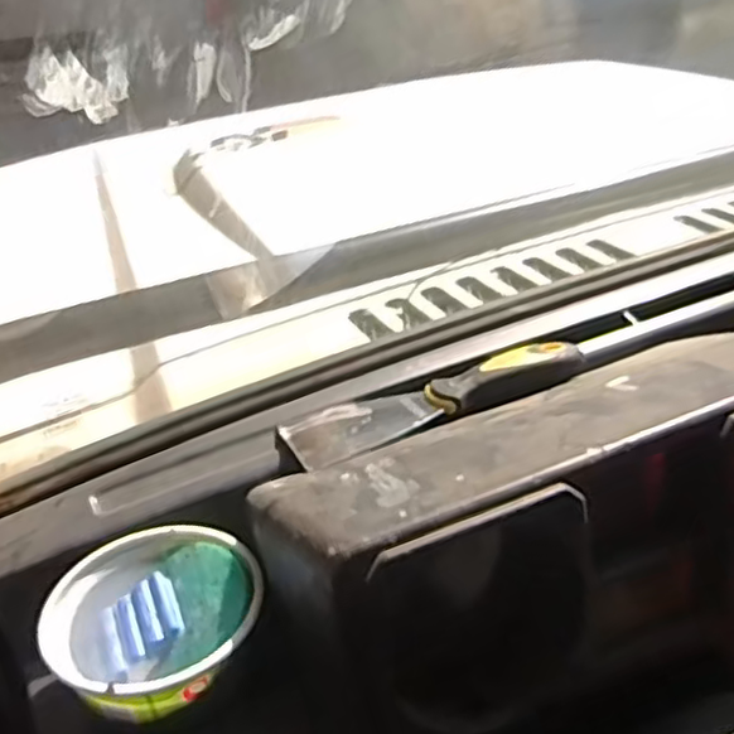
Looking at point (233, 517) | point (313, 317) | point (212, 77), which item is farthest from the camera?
point (313, 317)

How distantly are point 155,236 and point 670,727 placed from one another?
0.827m

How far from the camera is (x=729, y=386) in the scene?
437 mm

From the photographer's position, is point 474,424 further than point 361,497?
Yes

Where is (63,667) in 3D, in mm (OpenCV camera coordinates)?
(-148, 147, 379)

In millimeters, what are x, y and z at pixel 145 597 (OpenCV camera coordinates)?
(-119, 124, 419)

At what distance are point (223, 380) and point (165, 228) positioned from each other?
419 mm

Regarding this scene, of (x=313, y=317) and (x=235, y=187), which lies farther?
(x=235, y=187)

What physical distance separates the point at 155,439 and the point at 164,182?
73.5 centimetres

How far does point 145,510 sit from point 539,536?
0.749ft

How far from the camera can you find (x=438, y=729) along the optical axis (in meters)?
0.375

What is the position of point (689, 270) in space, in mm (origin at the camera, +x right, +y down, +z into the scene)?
(243, -72, 620)

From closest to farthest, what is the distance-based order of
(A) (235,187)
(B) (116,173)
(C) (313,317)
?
(C) (313,317)
(A) (235,187)
(B) (116,173)

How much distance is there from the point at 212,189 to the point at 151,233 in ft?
0.324

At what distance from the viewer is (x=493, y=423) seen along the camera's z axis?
450mm

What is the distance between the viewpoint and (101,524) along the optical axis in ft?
1.498

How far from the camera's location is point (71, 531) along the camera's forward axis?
452mm

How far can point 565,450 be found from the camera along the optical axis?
1.272ft

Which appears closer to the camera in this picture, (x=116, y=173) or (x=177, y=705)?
(x=177, y=705)

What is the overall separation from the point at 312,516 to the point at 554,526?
114 mm

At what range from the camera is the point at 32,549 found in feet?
1.448

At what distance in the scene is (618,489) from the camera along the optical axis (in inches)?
15.04

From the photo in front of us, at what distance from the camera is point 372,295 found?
79.5cm
